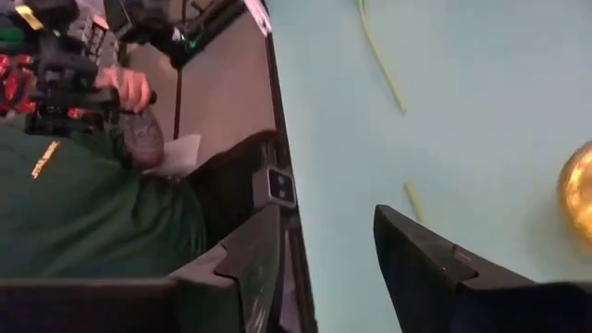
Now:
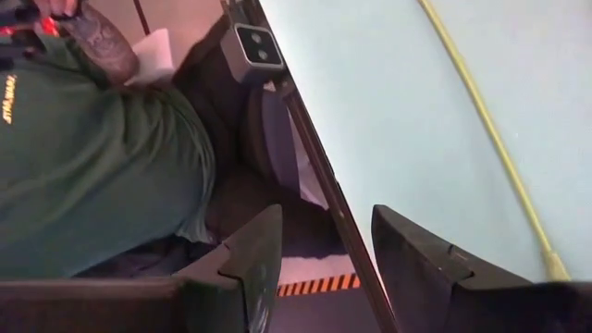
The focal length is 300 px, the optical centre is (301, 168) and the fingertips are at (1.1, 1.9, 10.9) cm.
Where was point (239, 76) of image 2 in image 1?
[258, 202]
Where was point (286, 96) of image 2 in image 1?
[292, 229]
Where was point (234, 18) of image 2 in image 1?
[268, 159]
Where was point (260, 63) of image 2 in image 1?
[278, 199]
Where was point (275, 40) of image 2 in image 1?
[294, 183]
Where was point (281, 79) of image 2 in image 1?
[291, 214]
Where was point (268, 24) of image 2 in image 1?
[292, 170]
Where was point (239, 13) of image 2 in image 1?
[272, 156]
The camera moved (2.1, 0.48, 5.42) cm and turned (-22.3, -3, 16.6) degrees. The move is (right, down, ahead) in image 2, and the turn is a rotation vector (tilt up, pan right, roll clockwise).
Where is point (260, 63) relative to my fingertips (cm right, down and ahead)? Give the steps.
Same point in image 1: (278, 199)
Lens distortion: small
Without the rotation = (278, 199) rotated by (22.3, 3, -16.6) degrees = (286, 85)
Disparity in x = 286 − 260 = 26 px
Pixels from centre = 286 − 301 = -15 px
Depth = (focal length × move right − pixels from centre × move ahead) / disparity = (300 × 2.1 − (-15) × 5.42) / 26 = (630 − (-81.3)) / 26 = 711.3 / 26 = 27.4 cm
Right of the camera = (x − centre x) × depth / focal length = (260 − 301) × 27.4 / 300 = -3.7 cm
Down from the camera = (y − centre y) × depth / focal length = (63 − 168) × 27.4 / 300 = -9.6 cm
From the fingertips = (right, down, depth) − fingertips = (-3.7, -9.6, 27.4) − (1.1, 1.9, 10.9) = (-4.8, -11.5, 16.5) cm
Is that point where the fingertips would close? no
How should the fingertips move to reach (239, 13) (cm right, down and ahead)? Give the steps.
Same point in image 1: (272, 156)
Lens distortion: small
Without the rotation = (272, 156) rotated by (22.3, 3, -16.6) degrees = (265, 41)
Disparity in y = 41 − 13 = 28 px
Pixels from centre = 41 − 168 = -127 px
Depth = (focal length × move down − pixels from centre × move ahead) / disparity = (300 × 0.48 − (-127) × 5.42) / 28 = (144 − (-688.34)) / 28 = 832.34 / 28 = 29.7 cm
Right of the camera ≈ -6.2 cm
Down from the camera ≈ -15.5 cm
From the fingertips = (right, down, depth) − fingertips = (-6.2, -15.5, 29.7) − (1.1, 1.9, 10.9) = (-7.3, -17.4, 18.8) cm
Is that point where the fingertips would close? no
